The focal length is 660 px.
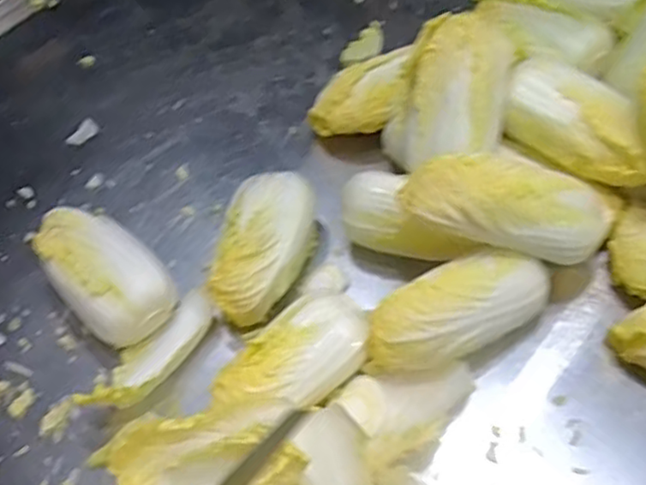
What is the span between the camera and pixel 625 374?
0.53 metres

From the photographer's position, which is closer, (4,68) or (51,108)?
(51,108)

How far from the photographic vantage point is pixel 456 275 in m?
0.50

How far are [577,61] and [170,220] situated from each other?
40.5cm

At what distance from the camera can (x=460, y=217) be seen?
1.603ft

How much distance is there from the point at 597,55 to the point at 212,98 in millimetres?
400

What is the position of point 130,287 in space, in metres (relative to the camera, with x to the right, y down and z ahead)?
(-0.156, 0.037, 0.537)

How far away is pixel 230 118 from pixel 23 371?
1.086 feet

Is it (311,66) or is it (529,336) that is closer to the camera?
(529,336)

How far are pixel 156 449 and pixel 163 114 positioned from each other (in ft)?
1.30

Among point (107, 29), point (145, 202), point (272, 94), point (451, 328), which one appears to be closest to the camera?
point (451, 328)

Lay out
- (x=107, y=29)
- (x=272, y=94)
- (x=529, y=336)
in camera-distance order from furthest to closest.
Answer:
(x=107, y=29) > (x=272, y=94) > (x=529, y=336)

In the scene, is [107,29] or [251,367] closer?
[251,367]

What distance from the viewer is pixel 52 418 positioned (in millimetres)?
538

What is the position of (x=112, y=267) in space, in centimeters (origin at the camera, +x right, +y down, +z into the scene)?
(-17.1, 2.1, 53.9)

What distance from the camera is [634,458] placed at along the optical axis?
490 millimetres

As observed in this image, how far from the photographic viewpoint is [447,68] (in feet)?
1.75

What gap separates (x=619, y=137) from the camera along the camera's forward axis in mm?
518

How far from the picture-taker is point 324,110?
2.134ft

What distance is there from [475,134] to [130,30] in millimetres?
498

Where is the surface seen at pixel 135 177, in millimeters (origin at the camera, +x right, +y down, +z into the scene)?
(-193, -67, 682)

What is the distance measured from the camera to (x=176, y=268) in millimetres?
618

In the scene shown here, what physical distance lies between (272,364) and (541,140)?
286mm
